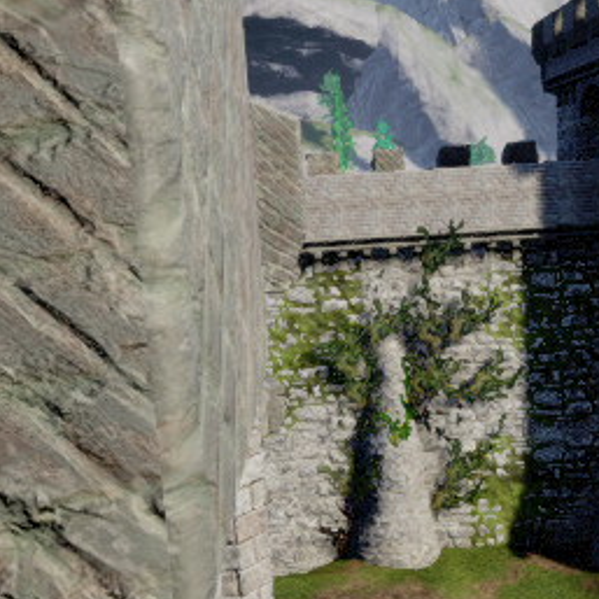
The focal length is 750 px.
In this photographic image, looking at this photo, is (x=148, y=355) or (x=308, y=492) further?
(x=308, y=492)

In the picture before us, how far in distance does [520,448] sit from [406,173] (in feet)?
41.3

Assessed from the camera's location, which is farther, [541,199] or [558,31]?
[558,31]

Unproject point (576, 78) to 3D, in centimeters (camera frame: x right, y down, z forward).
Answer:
(1198, -951, 3142)

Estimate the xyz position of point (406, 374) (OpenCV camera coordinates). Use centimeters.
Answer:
(446, 305, 3037)

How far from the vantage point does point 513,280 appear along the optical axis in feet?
98.9

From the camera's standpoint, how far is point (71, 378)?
34.4 inches

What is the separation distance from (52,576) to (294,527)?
32.5 meters

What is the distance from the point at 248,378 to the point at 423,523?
3135 centimetres

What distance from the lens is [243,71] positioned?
199 cm

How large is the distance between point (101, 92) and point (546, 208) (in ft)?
99.4

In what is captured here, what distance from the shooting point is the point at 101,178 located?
0.84 m

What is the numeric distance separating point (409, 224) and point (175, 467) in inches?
1142

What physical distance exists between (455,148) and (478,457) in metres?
13.6

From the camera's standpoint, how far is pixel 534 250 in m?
30.0

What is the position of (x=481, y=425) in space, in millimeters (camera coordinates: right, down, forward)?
(7727, 5297, 31153)

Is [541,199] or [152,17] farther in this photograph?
[541,199]

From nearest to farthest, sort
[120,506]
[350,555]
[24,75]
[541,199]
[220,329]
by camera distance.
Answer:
[24,75]
[120,506]
[220,329]
[541,199]
[350,555]

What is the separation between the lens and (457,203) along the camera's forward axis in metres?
29.2

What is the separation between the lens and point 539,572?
3009cm

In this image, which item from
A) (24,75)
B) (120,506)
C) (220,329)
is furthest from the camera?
(220,329)

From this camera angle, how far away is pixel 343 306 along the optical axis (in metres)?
30.4

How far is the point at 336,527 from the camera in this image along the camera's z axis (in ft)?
105
